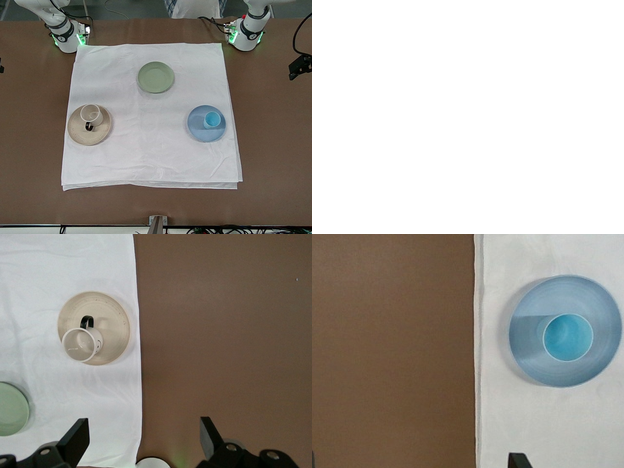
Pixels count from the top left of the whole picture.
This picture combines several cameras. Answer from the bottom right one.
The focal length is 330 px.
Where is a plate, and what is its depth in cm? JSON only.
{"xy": [531, 353], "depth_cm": 59.4}
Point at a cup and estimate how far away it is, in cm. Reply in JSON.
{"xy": [569, 336], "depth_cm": 58.5}
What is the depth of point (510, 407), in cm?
62.1
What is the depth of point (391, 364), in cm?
61.7
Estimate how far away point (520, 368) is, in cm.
60.7
